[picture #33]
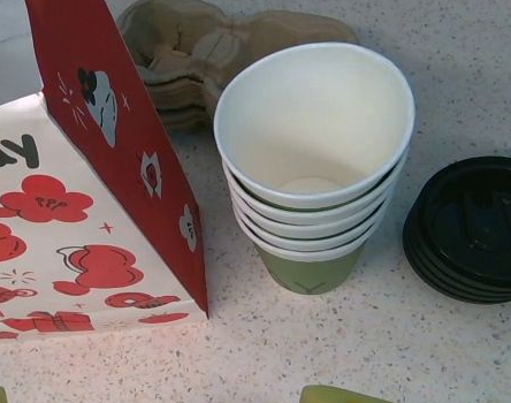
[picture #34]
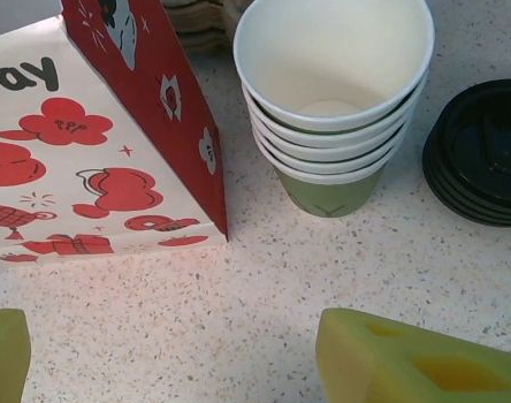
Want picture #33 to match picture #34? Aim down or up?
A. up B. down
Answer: B.
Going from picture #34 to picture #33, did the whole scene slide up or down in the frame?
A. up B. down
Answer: B.
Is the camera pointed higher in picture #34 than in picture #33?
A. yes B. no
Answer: B.
